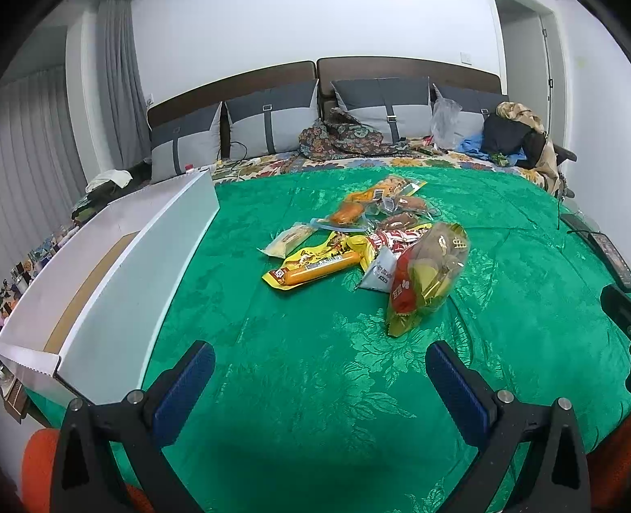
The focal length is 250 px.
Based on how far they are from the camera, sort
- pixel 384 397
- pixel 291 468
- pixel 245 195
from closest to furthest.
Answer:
pixel 291 468, pixel 384 397, pixel 245 195

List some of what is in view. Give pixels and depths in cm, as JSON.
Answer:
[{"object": "long white box", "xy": [108, 275], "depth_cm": 18.3}, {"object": "orange sausage stick", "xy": [315, 267], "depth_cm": 27.3}, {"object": "pale wrapped bar", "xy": [288, 240], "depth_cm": 33.6}, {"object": "small white packet", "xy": [377, 271], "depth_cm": 25.2}]

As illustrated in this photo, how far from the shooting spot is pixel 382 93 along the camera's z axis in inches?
45.05

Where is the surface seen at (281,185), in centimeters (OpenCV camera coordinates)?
(-8.3, -17.5, 59.7)

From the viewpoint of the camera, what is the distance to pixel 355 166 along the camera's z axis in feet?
3.029

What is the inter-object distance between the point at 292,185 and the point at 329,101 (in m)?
1.008

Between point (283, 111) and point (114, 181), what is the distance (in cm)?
112.7

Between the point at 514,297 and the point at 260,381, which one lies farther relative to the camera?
the point at 514,297

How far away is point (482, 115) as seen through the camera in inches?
41.32

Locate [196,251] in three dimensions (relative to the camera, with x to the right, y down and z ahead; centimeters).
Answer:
(-20.0, -1.1, 38.9)

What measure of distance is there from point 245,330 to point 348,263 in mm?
135

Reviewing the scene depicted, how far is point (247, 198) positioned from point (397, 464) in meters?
0.567

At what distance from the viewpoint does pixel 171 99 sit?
1.310 metres

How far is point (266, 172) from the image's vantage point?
3.235 ft

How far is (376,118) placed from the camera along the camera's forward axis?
1178mm

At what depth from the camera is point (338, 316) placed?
0.798 ft

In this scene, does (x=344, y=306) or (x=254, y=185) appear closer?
(x=344, y=306)

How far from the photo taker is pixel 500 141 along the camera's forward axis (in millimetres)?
951
